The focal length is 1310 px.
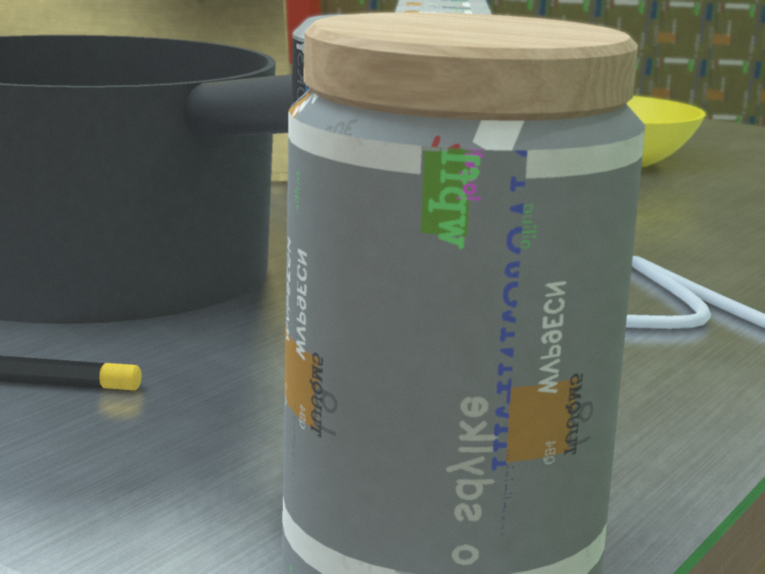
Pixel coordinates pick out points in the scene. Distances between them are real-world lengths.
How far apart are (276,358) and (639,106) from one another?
501mm

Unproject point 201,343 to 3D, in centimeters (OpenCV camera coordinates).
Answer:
(-7.0, 2.2, 50.6)

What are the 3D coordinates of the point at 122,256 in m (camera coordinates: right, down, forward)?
(-0.103, -0.012, 0.519)

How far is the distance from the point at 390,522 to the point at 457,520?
1.5 cm

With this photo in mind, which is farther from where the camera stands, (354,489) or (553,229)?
(354,489)

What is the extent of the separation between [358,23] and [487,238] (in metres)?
0.064

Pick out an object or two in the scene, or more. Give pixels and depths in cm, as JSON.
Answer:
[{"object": "pot", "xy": [133, 174], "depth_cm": 51.0}]

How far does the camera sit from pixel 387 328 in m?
0.281

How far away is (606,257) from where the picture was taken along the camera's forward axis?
0.941 ft

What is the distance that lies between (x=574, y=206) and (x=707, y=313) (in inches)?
11.48

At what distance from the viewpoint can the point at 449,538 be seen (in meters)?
0.292

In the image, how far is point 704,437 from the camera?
0.436m

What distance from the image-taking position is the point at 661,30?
4089 millimetres

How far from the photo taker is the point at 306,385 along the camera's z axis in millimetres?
302

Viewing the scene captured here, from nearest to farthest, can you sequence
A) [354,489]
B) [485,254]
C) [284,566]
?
[485,254] < [354,489] < [284,566]

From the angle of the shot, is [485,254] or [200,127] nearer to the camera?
[485,254]

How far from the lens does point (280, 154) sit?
0.763 meters

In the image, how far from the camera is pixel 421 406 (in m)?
0.284
